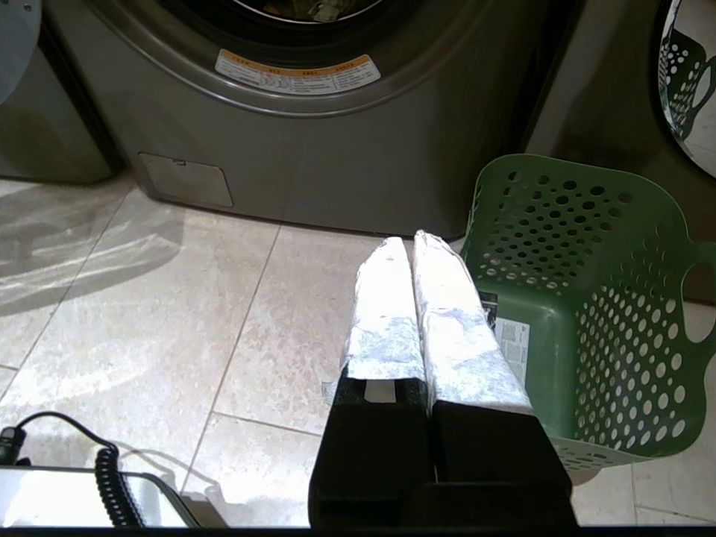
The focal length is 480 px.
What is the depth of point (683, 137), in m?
0.62
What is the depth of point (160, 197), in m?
0.98
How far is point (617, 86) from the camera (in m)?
0.60
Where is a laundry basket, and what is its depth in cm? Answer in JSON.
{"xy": [600, 299], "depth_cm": 80.0}
